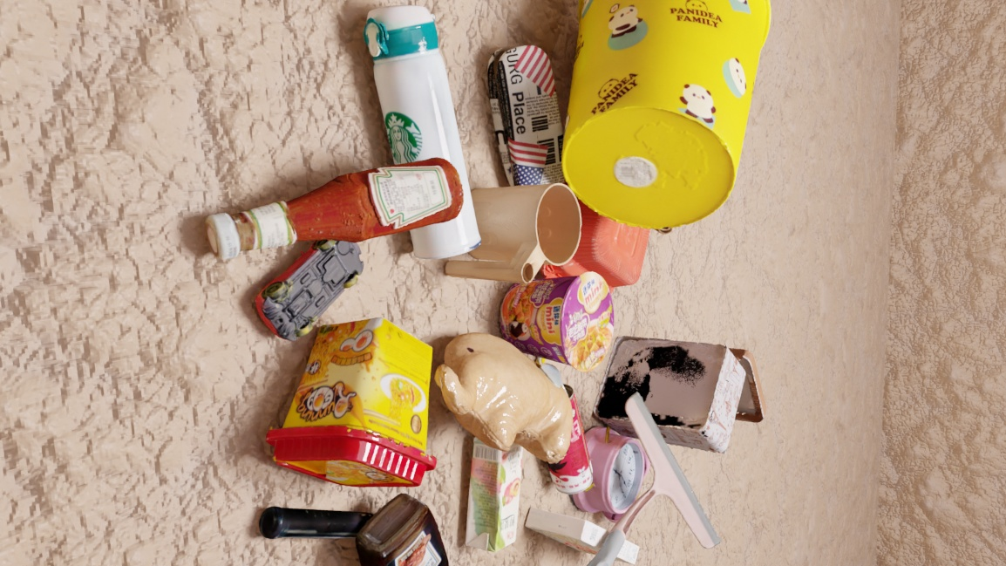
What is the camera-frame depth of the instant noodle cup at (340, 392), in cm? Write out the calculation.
Edge pixels: (266, 434), (427, 434)
Real size across the view ≈ 13.7 cm
Apparent size = 427 - 266 = 161 px
Focal length ≈ 800 px
Depth = focal length × real size / apparent size = 800 × 13.7 / 161 = 68.1 cm
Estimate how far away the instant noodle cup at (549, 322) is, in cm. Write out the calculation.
Edge pixels: (498, 322), (614, 322)
Real size across the view ≈ 13.2 cm
Apparent size = 614 - 498 = 116 px
Depth = focal length × real size / apparent size = 800 × 13.2 / 116 = 91.0 cm
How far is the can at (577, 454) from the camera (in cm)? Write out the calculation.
Edge pixels: (564, 386), (588, 490)
Real size across the view ≈ 13.2 cm
Apparent size = √((588 - 564)² + (490 - 386)²) = 107 px
Depth = focal length × real size / apparent size = 800 × 13.2 / 107 = 98.7 cm
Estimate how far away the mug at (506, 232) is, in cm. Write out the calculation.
Edge pixels: (447, 260), (570, 260)
Real size across the view ≈ 12.8 cm
Apparent size = 570 - 447 = 123 px
Depth = focal length × real size / apparent size = 800 × 12.8 / 123 = 83.3 cm
